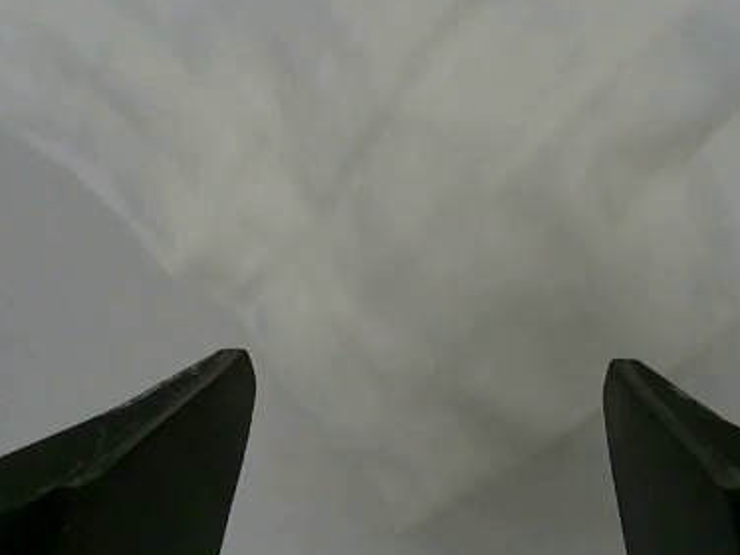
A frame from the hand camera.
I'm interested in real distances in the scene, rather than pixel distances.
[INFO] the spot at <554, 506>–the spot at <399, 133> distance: 6.1 in
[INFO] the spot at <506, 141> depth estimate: 10.4 in
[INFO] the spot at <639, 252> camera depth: 10.4 in
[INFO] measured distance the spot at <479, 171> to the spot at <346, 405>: 4.4 in
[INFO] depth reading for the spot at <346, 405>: 12.6 in
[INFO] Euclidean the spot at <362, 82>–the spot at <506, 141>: 2.3 in
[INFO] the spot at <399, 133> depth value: 11.0 in
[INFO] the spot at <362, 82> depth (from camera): 11.1 in
